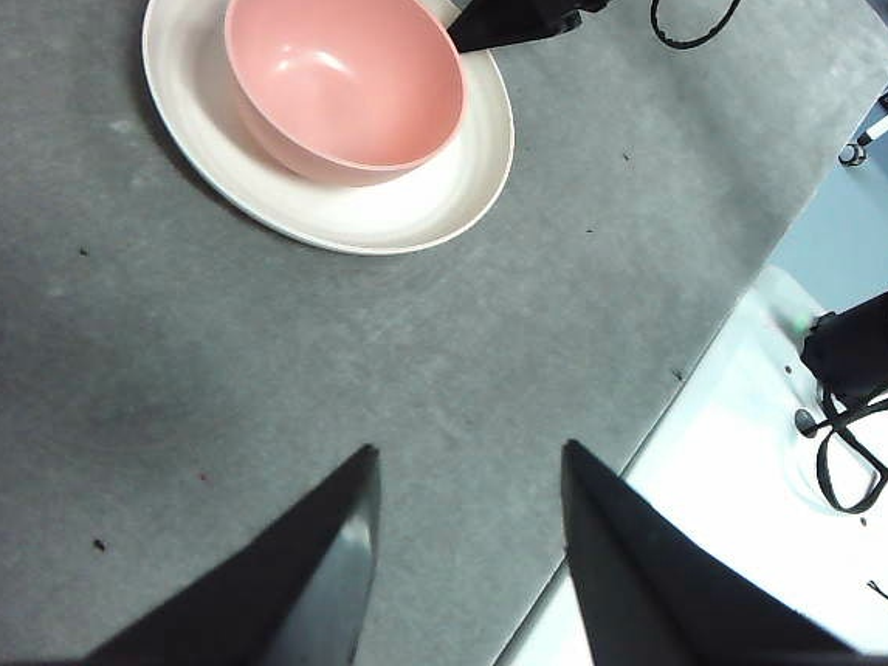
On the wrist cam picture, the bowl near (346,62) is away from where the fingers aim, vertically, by 5.4 cm up.
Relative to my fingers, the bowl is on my left.
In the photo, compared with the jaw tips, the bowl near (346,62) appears higher.
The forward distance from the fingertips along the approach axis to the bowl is 32.7 cm.
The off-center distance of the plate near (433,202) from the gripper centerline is 2.4 cm to the left.
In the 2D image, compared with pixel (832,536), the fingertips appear higher.
